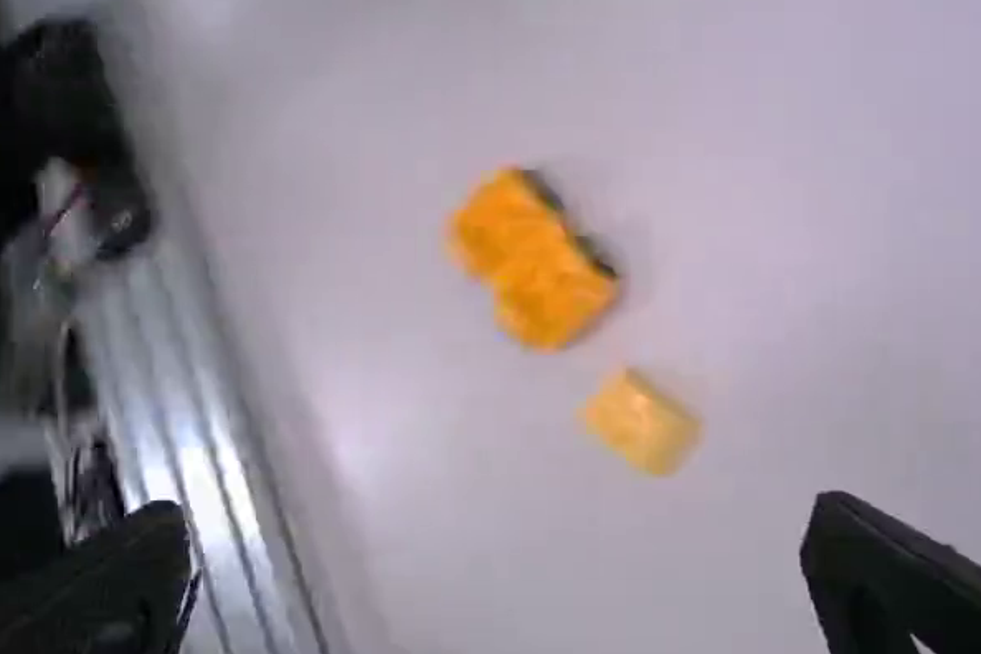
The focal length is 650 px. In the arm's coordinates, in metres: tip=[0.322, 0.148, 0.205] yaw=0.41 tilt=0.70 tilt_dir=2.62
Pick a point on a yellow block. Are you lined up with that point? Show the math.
Yellow block: at (635, 420)
Spot straight below the gripper: (732, 409)
Error right in the image: about -0.047 m
Error up in the image: about -0.007 m
Image right, in the arm's axes = (cos(yaw), sin(yaw)) = (cos(0.41), sin(0.41)) = (0.917, 0.399)
Image up, in the arm's axes = (-sin(yaw), cos(yaw)) = (-0.399, 0.917)
Move = error right * image right + error up * image up = -0.047 * (0.917, 0.399) + (-0.007) * (-0.399, 0.917) = (-0.040, -0.025) m
Target = tip + move = (0.322, 0.148) + (-0.040, -0.025) = (0.282, 0.123) m
Distance to move = sqrt((-0.040)^2 + (-0.025)^2) = 0.047 m
Lined up (within 0.02 m)? 0.047 >= 0.02, so no
